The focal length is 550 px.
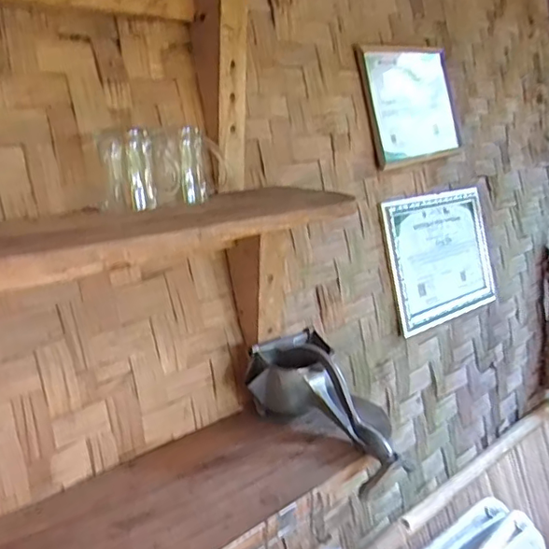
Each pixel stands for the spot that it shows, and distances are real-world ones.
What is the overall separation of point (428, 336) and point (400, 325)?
10.1 cm

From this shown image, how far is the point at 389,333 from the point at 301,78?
18.91 inches

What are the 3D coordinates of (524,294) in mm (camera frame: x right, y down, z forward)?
(628, 50, 1372)

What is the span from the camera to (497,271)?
50.49 inches

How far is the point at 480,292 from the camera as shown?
1.216 m

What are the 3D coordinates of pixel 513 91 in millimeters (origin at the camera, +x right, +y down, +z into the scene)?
(624, -477, 1427)

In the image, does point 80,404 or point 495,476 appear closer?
point 80,404

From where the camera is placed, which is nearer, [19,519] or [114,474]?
[19,519]

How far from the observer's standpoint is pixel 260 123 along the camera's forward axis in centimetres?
84.6

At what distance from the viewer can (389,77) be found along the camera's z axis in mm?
1051

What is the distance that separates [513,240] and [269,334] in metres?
0.856

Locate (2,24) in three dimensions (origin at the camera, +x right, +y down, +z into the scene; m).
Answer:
(-0.303, -0.278, 0.607)

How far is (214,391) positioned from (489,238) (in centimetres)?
83.3

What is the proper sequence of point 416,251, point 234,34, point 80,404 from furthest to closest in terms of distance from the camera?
point 416,251, point 234,34, point 80,404

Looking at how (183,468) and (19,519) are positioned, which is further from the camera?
(183,468)

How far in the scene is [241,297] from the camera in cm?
77.7

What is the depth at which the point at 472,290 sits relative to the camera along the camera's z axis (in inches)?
47.11

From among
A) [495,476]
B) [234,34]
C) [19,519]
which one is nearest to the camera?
[19,519]

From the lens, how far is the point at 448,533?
3.349 feet

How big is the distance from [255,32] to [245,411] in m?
0.576

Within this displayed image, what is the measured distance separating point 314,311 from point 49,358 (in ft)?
1.403

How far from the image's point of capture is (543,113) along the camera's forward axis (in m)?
1.532

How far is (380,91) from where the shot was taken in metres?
1.047
